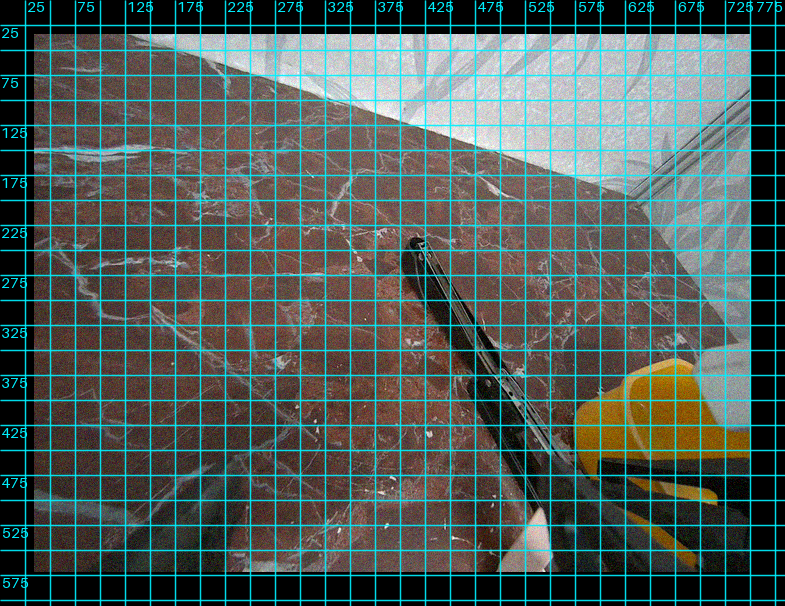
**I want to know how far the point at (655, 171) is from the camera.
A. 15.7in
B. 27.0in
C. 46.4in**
B. 27.0in

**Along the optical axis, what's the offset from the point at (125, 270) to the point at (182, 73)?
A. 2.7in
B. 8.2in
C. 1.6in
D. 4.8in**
D. 4.8in

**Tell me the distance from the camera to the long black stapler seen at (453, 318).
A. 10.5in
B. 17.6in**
A. 10.5in

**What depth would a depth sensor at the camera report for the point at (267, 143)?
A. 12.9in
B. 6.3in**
A. 12.9in

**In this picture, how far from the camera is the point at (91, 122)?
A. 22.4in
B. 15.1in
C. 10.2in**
C. 10.2in

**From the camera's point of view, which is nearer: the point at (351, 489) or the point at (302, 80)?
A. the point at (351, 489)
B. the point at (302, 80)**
A. the point at (351, 489)

